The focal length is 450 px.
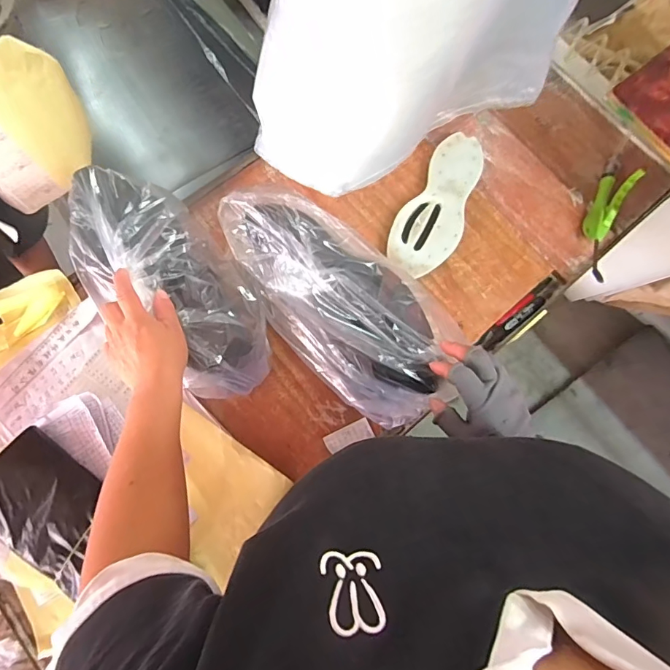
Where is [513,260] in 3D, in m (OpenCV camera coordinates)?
(0.285, -0.123, 0.769)

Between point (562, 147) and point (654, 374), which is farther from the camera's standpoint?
point (654, 374)

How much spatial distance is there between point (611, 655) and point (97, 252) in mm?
528

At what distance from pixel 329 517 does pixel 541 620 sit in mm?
106

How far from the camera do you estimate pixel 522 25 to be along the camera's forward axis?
35.0 centimetres

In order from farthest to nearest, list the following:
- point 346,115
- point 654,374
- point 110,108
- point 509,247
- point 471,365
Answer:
point 654,374
point 110,108
point 509,247
point 471,365
point 346,115

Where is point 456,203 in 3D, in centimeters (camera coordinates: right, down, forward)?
(19.0, -21.4, 75.0)

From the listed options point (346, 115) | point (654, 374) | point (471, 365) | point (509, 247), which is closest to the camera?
point (346, 115)

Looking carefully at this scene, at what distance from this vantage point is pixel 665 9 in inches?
38.83

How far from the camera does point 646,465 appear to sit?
1345mm

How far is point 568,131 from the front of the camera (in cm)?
86.0

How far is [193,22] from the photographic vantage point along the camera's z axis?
125.7 cm

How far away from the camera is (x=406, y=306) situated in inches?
20.25

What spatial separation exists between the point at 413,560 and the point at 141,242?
416 mm

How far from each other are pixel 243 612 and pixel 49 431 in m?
0.522

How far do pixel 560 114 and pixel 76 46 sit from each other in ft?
4.199

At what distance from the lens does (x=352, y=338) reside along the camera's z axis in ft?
1.644

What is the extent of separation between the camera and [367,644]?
0.633 ft

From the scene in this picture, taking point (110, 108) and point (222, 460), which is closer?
point (222, 460)

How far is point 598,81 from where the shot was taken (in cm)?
88.0

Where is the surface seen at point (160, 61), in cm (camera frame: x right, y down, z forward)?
(-49.4, -76.6, 121.4)

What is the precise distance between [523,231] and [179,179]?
831 mm
